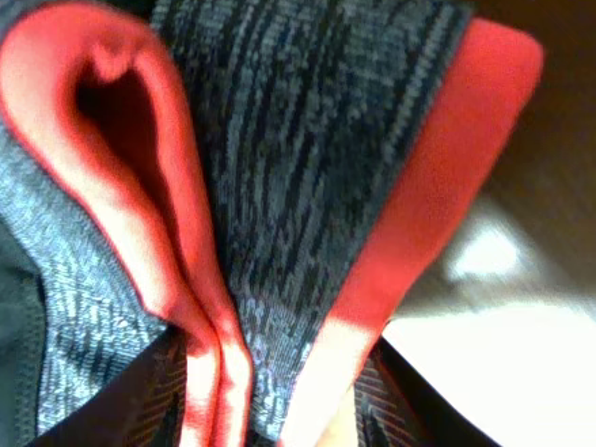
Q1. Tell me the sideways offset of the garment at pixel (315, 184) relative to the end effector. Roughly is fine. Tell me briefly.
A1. Should be 8 mm right.

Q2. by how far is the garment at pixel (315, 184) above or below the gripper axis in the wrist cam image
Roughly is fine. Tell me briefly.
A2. A correction of 41 mm up.

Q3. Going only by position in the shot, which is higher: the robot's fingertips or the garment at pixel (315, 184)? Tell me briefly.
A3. The garment at pixel (315, 184) is higher in the shot.

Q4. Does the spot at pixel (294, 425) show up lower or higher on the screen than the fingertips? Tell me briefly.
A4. In the frame, the spot at pixel (294, 425) appears lower than the fingertips.

